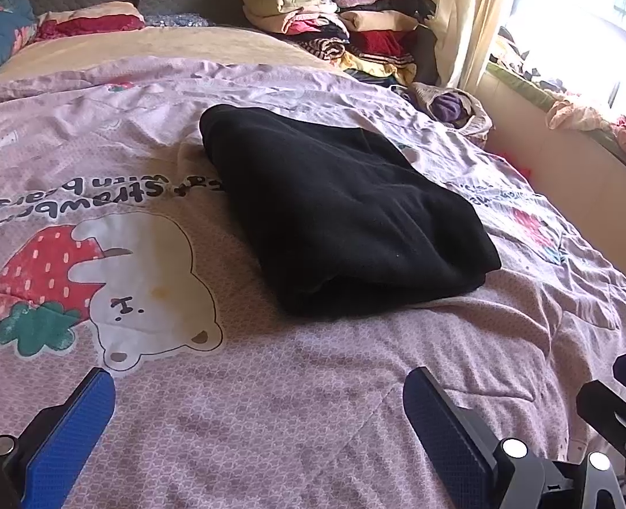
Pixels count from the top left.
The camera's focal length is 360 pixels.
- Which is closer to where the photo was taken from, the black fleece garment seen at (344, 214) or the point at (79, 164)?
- The black fleece garment seen at (344, 214), I think.
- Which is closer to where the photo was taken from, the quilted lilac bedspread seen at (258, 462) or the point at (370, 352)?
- The quilted lilac bedspread seen at (258, 462), I think.
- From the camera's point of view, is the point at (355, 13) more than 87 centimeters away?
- yep
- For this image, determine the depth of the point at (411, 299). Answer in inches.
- Close to 9.9 inches.
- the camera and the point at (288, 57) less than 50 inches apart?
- yep
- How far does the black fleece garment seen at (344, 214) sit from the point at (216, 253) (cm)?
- 9.5 centimeters or so.
